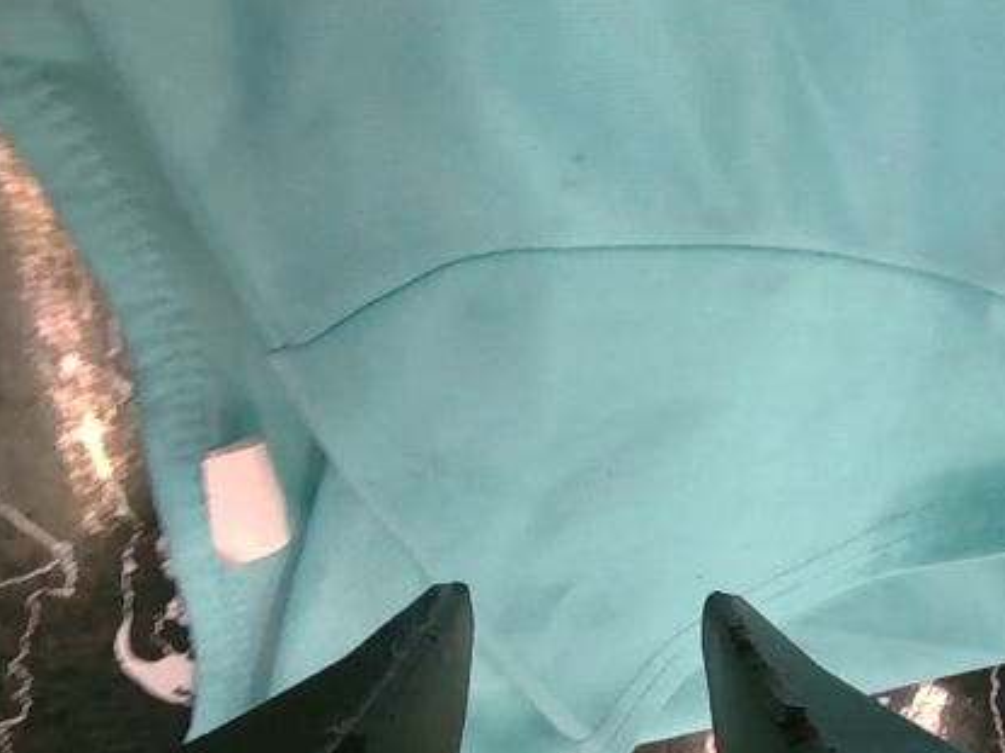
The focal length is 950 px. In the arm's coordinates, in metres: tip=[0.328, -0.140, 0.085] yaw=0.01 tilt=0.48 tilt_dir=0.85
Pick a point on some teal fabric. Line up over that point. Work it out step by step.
Teal fabric: pixel (640, 257)
Spot straight below the gripper: (499, 454)
Error right in the picture ≈ 0.031 m
Error up in the picture ≈ 0.038 m
Picture right, in the arm's axes = (cos(yaw), sin(yaw)) = (cos(0.01), sin(0.01)) = (1.000, 0.010)
Picture up, in the arm's axes = (-sin(yaw), cos(yaw)) = (-0.010, 1.000)
Move = error right × picture right + error up × picture up = 0.031 × (1.000, 0.010) + 0.038 × (-0.010, 1.000) = (0.031, 0.038) m
Goal = tip + move = (0.328, -0.140) + (0.031, 0.038) = (0.359, -0.102) m
Distance to move = √(0.031² + 0.038²) = 0.049 m
Already lined up (within 0.02 m)? 0.049 ≥ 0.02, so no
